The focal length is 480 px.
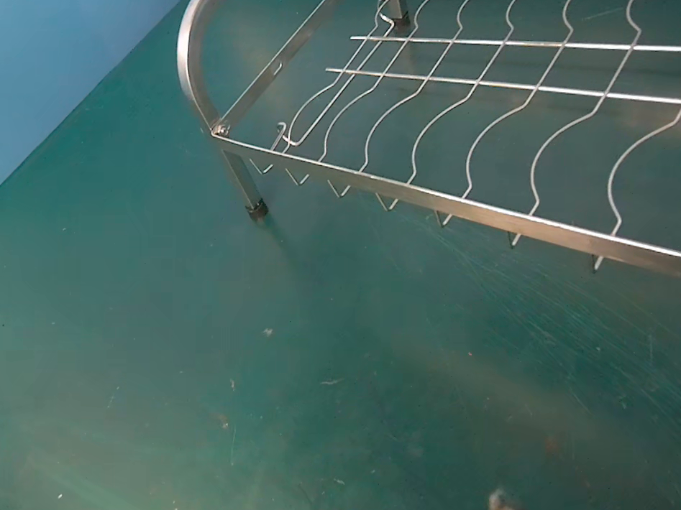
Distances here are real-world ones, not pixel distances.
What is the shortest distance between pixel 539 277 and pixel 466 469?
110mm

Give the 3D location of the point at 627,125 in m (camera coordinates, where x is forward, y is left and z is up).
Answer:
(0.339, -0.169, 0.073)

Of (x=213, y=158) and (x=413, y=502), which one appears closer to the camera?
(x=413, y=502)

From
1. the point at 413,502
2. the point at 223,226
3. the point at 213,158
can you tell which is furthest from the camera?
the point at 213,158

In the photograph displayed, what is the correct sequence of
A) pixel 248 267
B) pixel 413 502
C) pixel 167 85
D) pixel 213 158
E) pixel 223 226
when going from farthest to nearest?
1. pixel 167 85
2. pixel 213 158
3. pixel 223 226
4. pixel 248 267
5. pixel 413 502

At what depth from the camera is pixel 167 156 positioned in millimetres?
490

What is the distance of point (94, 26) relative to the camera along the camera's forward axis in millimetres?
649

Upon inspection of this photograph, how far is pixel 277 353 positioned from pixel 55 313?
23.6 cm

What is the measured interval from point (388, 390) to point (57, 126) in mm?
615

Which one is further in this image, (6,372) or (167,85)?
(167,85)

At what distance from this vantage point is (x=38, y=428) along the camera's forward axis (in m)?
0.330

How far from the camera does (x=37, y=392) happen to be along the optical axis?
35.0 cm

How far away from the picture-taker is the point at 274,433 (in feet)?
0.927

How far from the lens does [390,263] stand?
33.3 centimetres

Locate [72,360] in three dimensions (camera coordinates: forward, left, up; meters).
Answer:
(0.360, 0.221, -0.080)

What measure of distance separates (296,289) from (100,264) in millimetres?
212

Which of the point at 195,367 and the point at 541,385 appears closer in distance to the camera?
the point at 541,385

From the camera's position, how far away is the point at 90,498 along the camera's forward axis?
0.937 ft

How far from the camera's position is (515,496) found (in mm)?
238

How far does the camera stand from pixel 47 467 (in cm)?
30.7

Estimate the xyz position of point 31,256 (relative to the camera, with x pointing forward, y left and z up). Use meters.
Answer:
(0.464, 0.332, 0.000)

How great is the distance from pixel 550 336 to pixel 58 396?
1.113 ft

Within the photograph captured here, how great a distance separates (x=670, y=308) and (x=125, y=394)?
0.325 meters
